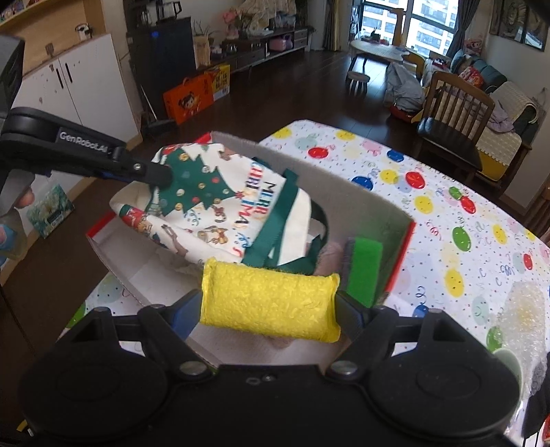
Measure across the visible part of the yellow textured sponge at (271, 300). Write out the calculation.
Real size: about 3.6 cm
Edge pixels: (267, 336), (275, 271)
Apparent size = sqrt((275 - 267)^2 + (336 - 271)^2) = 65 px
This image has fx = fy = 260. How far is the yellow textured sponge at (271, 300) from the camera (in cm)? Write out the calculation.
Depth = focal length * real size / apparent size = 260 * 3.6 / 65 = 14.4 cm
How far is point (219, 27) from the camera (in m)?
2.071
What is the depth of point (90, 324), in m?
0.076
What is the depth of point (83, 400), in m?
0.038
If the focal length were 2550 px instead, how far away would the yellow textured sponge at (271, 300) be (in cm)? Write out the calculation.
Depth = focal length * real size / apparent size = 2550 * 3.6 / 65 = 141.2 cm
